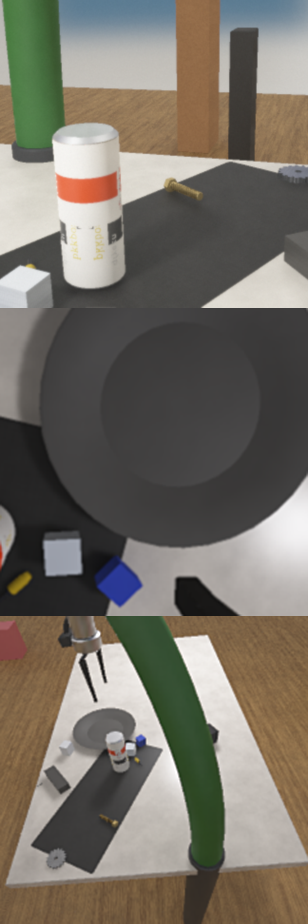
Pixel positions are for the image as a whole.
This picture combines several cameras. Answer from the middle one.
Operator: 20 centimeters: is the block at (117, 581) farther than that from the camera? (yes/no)
Robot: Yes
Operator: 74 centimeters: is the plate at (185, 396) farther than that from the camera? (yes/no)
Robot: No
Operator: 20 centimeters: is the plug at (15, 586) farther than that from the camera? (yes/no)
Robot: Yes
Operator: 21 centimeters: is the cube at (62, 553) farther than that from the camera? (yes/no)
Robot: Yes
Operator: 70 centimeters: is pixel (198, 438) farther than that from the camera? (yes/no)
Robot: No
Operator: 50 centimeters: is pixel (167, 501) farther than that from the camera? (yes/no)
Robot: No
